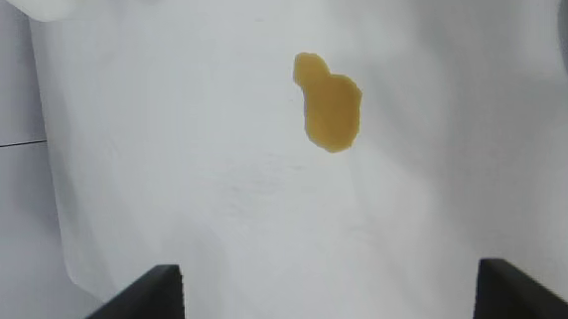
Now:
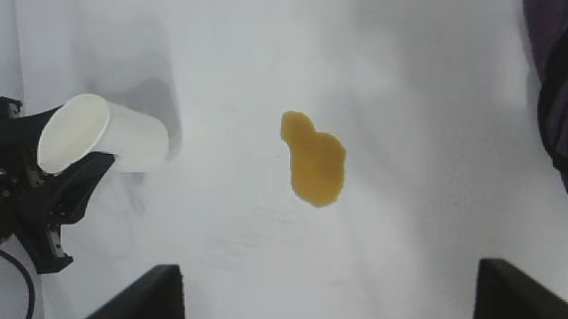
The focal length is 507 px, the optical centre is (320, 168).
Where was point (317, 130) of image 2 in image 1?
[332, 72]
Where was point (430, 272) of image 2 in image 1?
[448, 217]
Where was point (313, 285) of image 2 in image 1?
[327, 231]
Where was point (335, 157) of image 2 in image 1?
[350, 100]
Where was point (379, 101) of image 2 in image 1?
[398, 39]
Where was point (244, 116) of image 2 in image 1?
[256, 59]
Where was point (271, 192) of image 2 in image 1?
[284, 137]
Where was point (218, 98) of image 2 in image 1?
[229, 41]
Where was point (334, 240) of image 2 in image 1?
[348, 186]
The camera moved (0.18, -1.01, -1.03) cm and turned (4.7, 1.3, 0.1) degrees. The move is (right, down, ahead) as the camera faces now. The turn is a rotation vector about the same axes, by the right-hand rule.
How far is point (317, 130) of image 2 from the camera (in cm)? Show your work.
Same point in image 1: (332, 72)
Lens distortion: small
Without the rotation = (332, 72) rotated by (-4.7, -1.3, -0.1) degrees = (320, 115)
Parallax in y = 115 - 130 = -15 px
Pixels from centre = 115 - 168 = -53 px
Depth = (focal length * move down - pixels from centre * move ahead) / parallax = (507 * (-1.01) - (-53) * (-1.03)) / (-15) = (-512.07 - 54.59) / (-15) = -566.66 / (-15) = 37.8 cm
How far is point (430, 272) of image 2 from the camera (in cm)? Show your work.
Same point in image 1: (448, 217)
Lens distortion: small
Without the rotation = (448, 217) rotated by (-4.7, -1.3, -0.1) degrees = (437, 259)
Parallax in y = 259 - 272 = -13 px
Pixels from centre = 259 - 168 = 91 px
Depth = (focal length * move down - pixels from centre * move ahead) / parallax = (507 * (-1.01) - 91 * (-1.03)) / (-13) = (-512.07 - (-93.73)) / (-13) = -418.34 / (-13) = 32.2 cm
